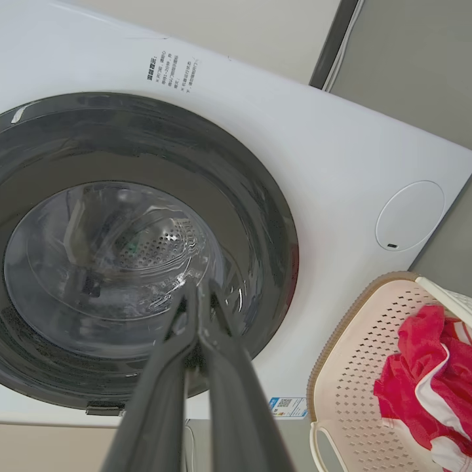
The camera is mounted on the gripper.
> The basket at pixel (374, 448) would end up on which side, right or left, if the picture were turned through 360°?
right
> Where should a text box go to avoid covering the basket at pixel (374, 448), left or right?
left
